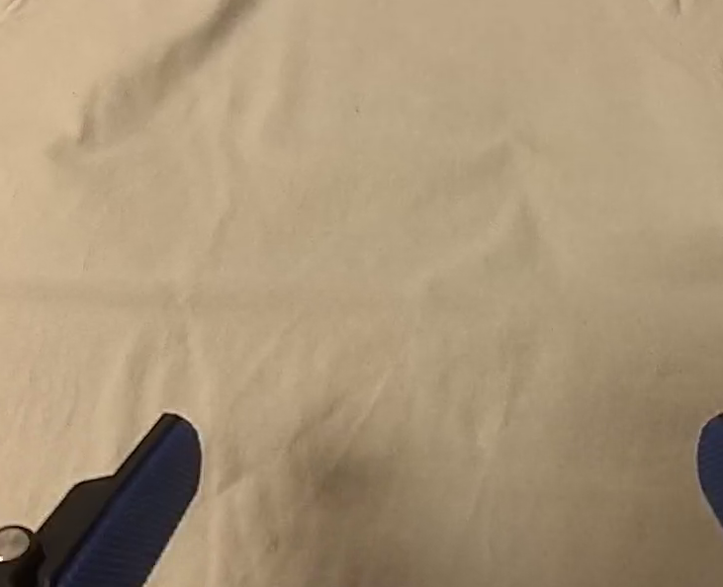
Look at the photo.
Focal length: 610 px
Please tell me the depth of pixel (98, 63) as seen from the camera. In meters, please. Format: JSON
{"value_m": 0.24}
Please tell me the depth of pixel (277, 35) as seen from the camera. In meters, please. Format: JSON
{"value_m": 0.25}
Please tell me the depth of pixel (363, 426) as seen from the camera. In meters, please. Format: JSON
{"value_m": 0.16}
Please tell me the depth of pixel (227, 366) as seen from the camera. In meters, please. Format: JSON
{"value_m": 0.17}
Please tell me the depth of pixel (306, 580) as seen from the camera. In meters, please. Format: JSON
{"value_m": 0.14}
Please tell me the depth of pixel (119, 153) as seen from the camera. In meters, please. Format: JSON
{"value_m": 0.22}
